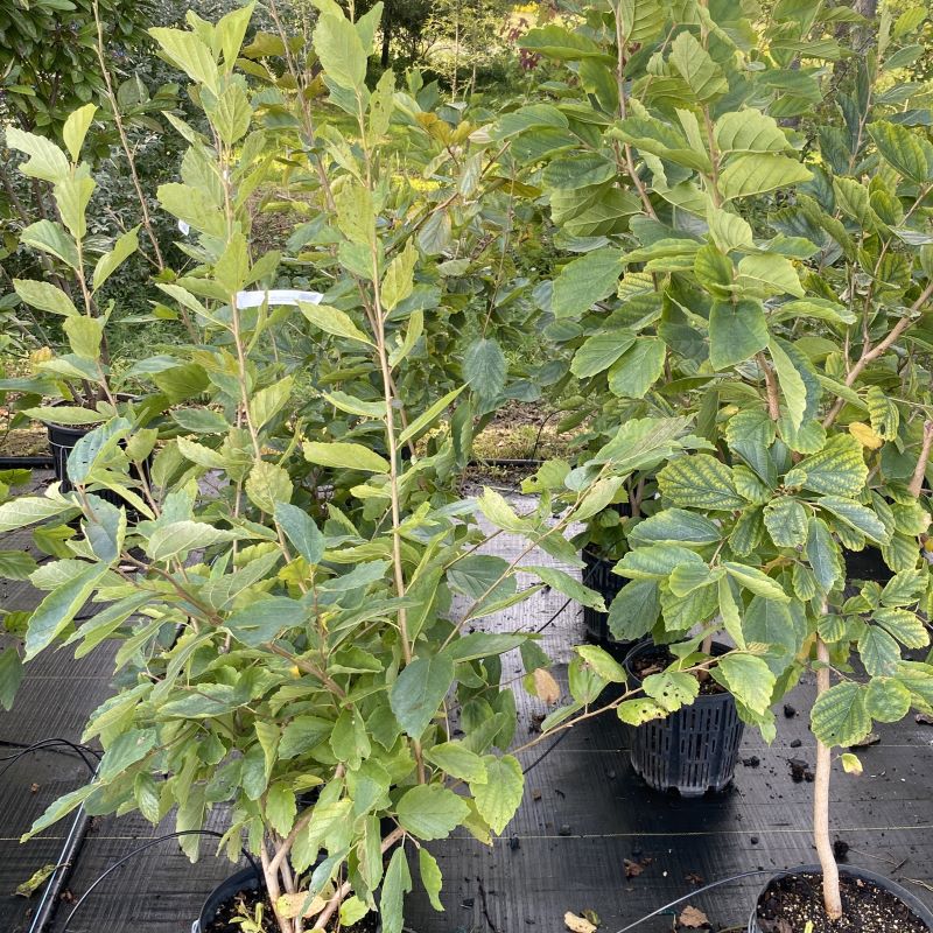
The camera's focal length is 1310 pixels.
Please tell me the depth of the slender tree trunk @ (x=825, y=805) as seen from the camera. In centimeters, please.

210.5 cm

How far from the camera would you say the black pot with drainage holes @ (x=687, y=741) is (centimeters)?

267.3 cm

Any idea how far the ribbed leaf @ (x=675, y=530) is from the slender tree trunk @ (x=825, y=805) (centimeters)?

65.9 cm

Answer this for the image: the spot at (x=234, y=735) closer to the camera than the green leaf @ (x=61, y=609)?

no

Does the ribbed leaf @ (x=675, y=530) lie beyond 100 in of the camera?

no

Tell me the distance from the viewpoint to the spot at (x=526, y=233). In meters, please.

2.728 m

